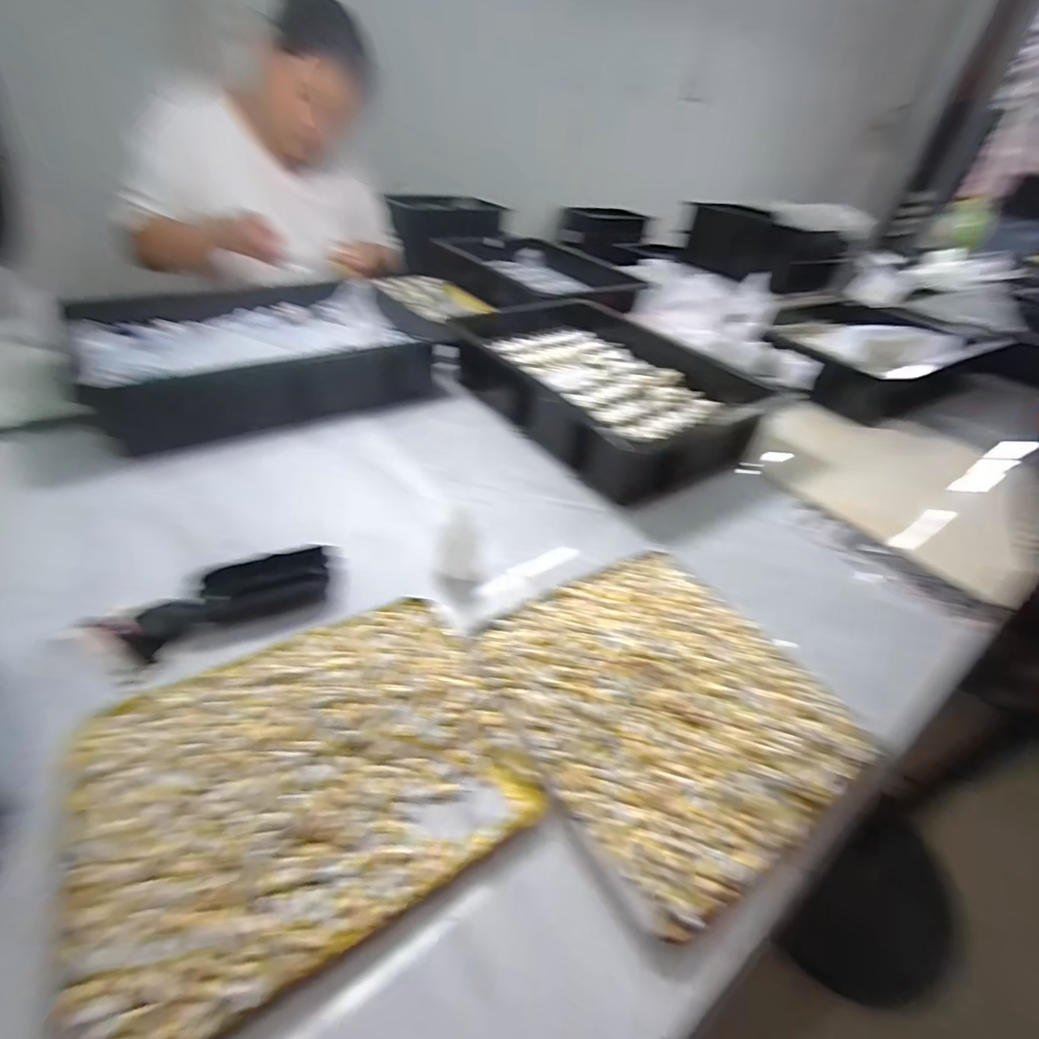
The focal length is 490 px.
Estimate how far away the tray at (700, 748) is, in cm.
37.1
